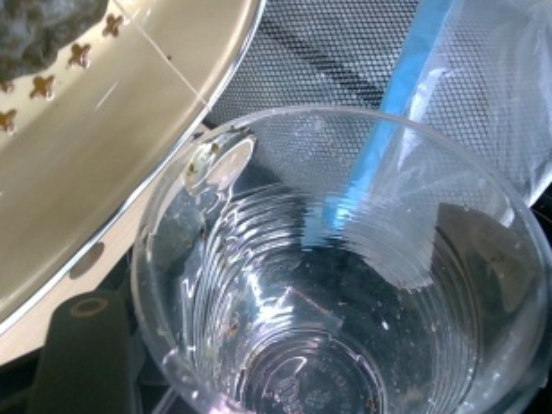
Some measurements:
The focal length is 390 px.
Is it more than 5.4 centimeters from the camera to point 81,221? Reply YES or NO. YES
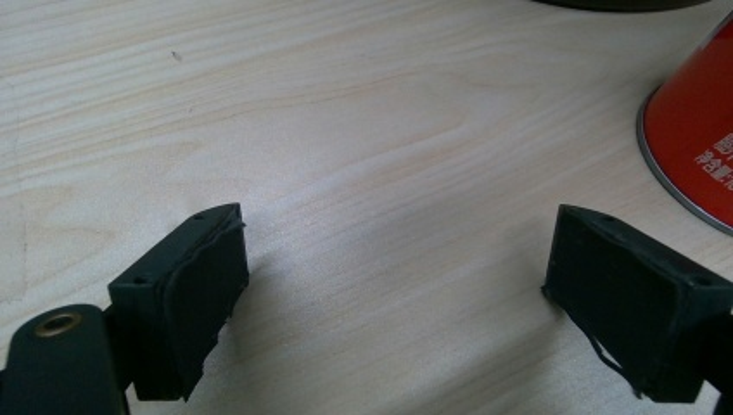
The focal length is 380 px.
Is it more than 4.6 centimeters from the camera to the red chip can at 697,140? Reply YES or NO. YES
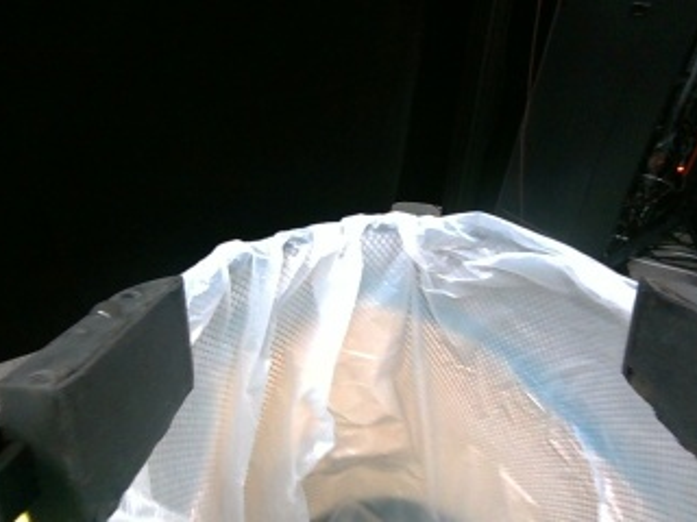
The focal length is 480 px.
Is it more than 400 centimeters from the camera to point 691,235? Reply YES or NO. NO
